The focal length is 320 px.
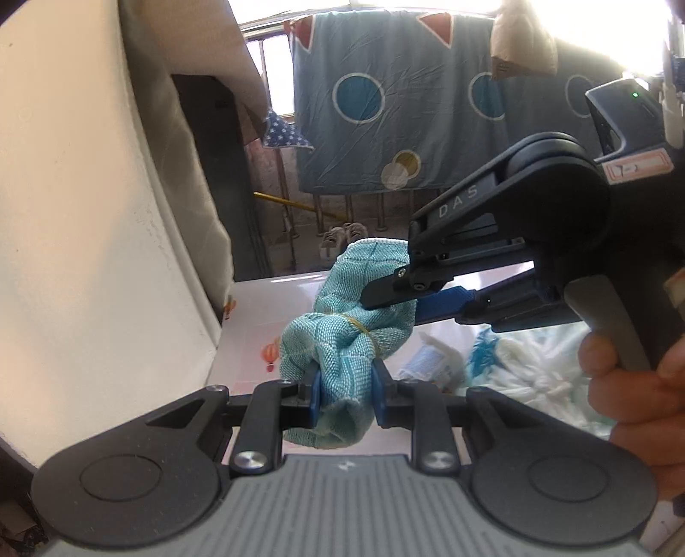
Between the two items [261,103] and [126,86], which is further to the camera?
[261,103]

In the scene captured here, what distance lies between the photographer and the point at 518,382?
260 millimetres

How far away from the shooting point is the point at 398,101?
115.9 cm

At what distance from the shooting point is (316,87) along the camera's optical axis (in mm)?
1120

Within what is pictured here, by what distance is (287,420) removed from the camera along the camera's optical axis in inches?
3.80

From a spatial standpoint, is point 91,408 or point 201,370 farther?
point 201,370

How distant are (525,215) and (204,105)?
0.642 meters

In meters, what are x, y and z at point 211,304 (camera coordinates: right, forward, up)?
(-0.224, 0.496, -0.020)

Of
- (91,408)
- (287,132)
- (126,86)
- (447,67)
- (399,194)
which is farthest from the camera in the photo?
(399,194)

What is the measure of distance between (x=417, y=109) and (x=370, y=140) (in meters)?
0.250

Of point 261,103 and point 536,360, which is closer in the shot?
point 536,360

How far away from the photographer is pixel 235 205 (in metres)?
0.706

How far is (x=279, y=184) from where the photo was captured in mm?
1475

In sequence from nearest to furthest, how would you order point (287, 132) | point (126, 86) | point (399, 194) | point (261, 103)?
point (126, 86) < point (261, 103) < point (287, 132) < point (399, 194)

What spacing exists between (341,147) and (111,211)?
3.929 ft

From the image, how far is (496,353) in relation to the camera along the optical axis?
302 mm

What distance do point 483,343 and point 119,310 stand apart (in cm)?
38.2

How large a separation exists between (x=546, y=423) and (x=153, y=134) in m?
0.462

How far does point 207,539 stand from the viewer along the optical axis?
0.037 m

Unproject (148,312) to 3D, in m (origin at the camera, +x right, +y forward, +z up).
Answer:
(-0.215, 0.297, -0.022)

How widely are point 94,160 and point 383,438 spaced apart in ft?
1.322

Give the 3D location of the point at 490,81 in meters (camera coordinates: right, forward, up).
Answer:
(0.622, 1.059, 0.912)

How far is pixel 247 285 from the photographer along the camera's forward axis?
1.848 feet
